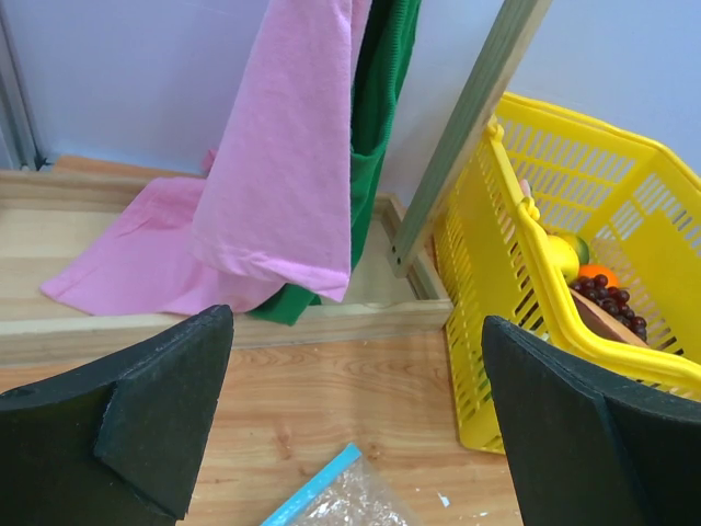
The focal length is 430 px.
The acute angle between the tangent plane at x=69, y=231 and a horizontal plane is 0°.
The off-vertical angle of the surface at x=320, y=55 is 0°.
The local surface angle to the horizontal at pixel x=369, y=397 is 0°.
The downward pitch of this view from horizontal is 44°.
